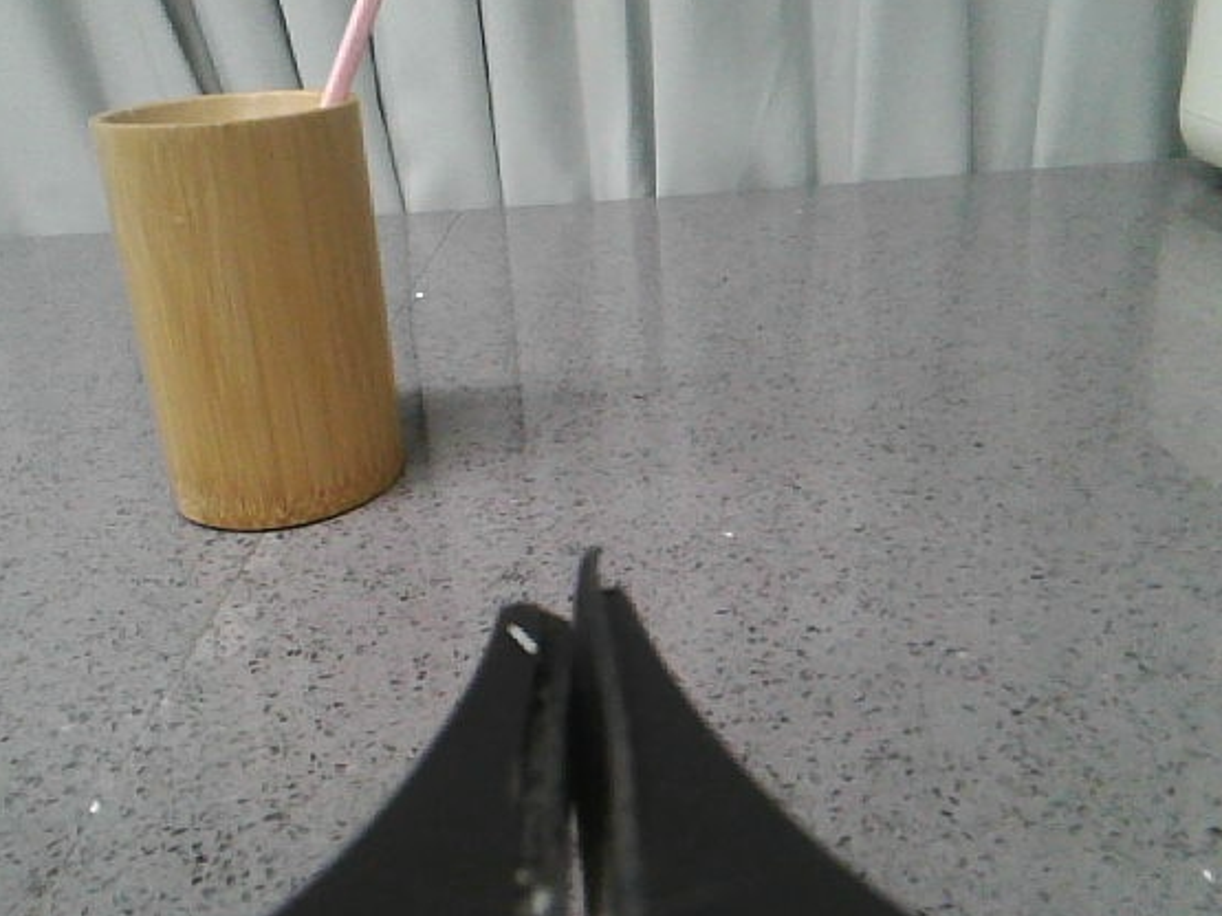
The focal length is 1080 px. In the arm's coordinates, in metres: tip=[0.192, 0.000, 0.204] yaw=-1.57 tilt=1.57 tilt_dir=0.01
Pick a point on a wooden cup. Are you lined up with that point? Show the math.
Wooden cup: pixel (238, 190)
Where the gripper would land, going straight down: below the image
Gap right in the image ≈ -0.092 m
Gap up in the image ≈ 0.214 m
Image right, in the arm's axes = (cos(yaw), sin(yaw)) = (cos(-1.57), sin(-1.57)) = (0.001, -1.000)
Image up, in the arm's axes = (-sin(yaw), cos(yaw)) = (1.000, 0.001)
Move = gap right · image right + gap up · image up = -0.092 · (0.001, -1.000) + 0.214 · (1.000, 0.001) = (0.214, 0.092) m
Goal = tip + move = (0.192, 0.000) + (0.214, 0.092) = (0.406, 0.092) m
Distance to move = √(0.214² + 0.092²) = 0.233 m
Lined up (within 0.02 m)? 0.233 ≥ 0.02, so no
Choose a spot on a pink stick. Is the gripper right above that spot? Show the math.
Pink stick: pixel (357, 23)
Where the gripper would land, going straight down: below the image
Gap right in the image ≈ -0.059 m
Gap up in the image ≈ 0.264 m
Image right, in the arm's axes = (cos(yaw), sin(yaw)) = (cos(-1.57), sin(-1.57)) = (0.001, -1.000)
Image up, in the arm's axes = (-sin(yaw), cos(yaw)) = (1.000, 0.001)
Move = gap right · image right + gap up · image up = -0.059 · (0.001, -1.000) + 0.264 · (1.000, 0.001) = (0.264, 0.059) m
Goal = tip + move = (0.192, 0.000) + (0.264, 0.059) = (0.456, 0.059) m
Distance to move = √(0.264² + 0.059²) = 0.271 m
Lined up (within 0.02 m)? 0.271 ≥ 0.02, so no
